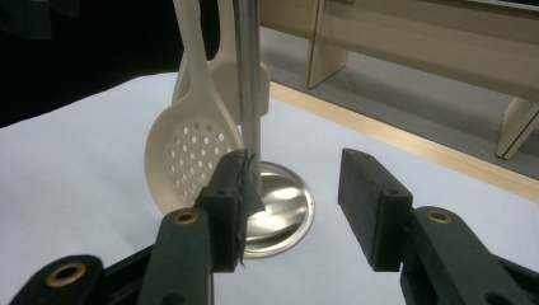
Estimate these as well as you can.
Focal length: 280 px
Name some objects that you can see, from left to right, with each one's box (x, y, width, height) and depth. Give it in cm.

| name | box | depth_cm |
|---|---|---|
| beige slotted spoon | [145, 0, 98, 214] | 21.9 |
| beige spatula | [173, 0, 97, 125] | 25.8 |
| metal utensil stand | [234, 0, 80, 258] | 33.8 |

